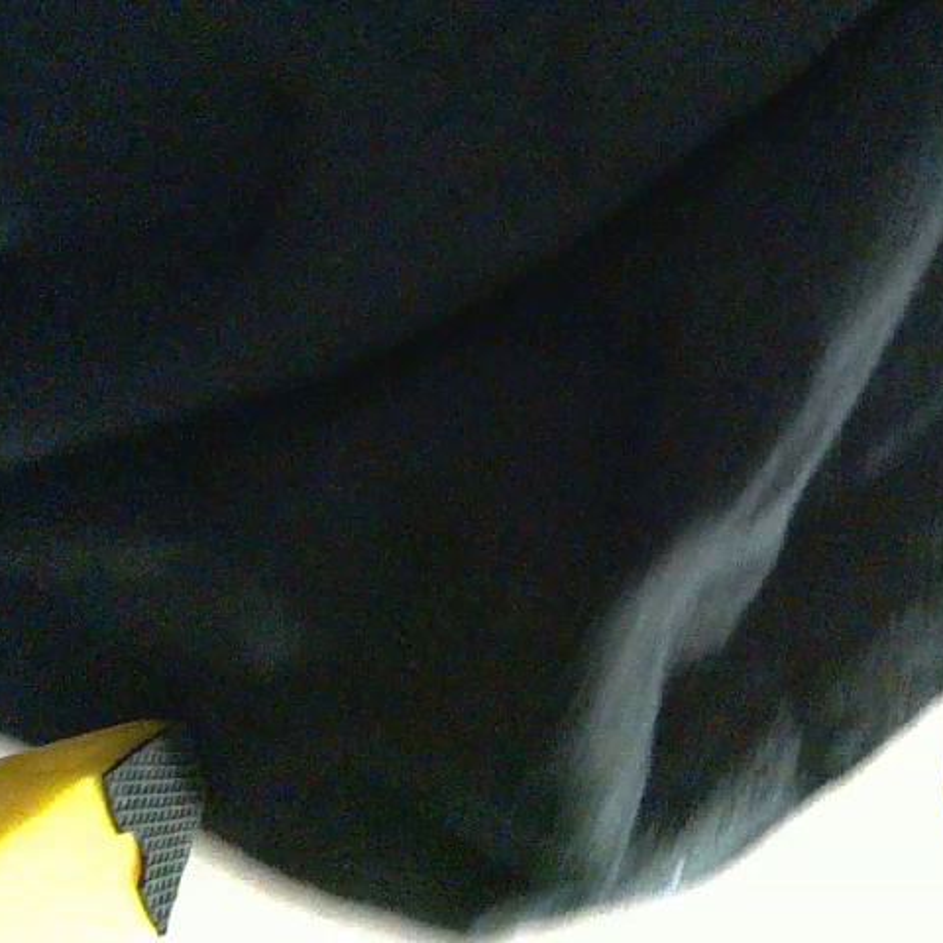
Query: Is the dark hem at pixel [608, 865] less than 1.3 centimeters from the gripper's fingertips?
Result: no
